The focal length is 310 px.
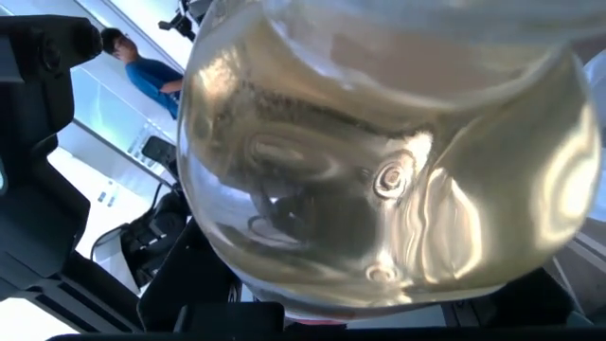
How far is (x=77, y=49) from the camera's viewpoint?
0.674ft

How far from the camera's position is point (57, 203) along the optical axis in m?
0.227

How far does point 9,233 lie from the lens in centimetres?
20.9

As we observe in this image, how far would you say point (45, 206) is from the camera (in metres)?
0.221

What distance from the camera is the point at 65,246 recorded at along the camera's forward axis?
0.231 metres

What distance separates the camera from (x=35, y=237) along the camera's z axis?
0.218 metres

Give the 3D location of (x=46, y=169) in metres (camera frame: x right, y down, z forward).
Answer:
(-0.189, 0.001, 0.224)

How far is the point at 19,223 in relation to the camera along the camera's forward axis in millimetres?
210

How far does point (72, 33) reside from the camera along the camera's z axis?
0.200 m

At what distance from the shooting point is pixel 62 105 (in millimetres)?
203
